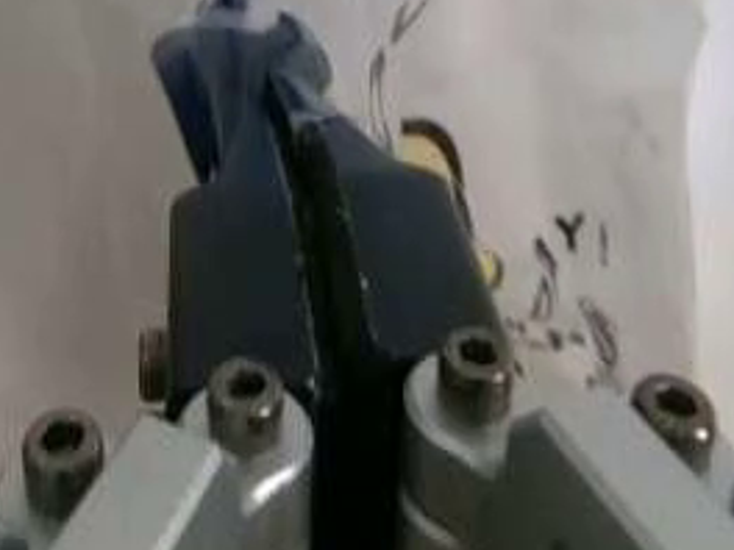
**Taking depth into account, what's the distance between point (546,84) and point (37,354)?
[A] 1.150 metres
[B] 0.174 metres
[C] 0.613 metres
[D] 0.327 metres**
[D]

**Which is nearest the camera out of point (546,84) and point (37,220)?
[A] point (546,84)
[B] point (37,220)**
[A]

**In terms of depth, which comes first from the camera: point (651,309) or point (37,354)?
[A] point (37,354)
[B] point (651,309)**
[B]

**Please compute the straight-line distance between point (651,309) and point (646,106).
[A] 0.501 metres
[B] 0.124 metres
[C] 0.249 metres
[D] 0.061 metres**
[D]

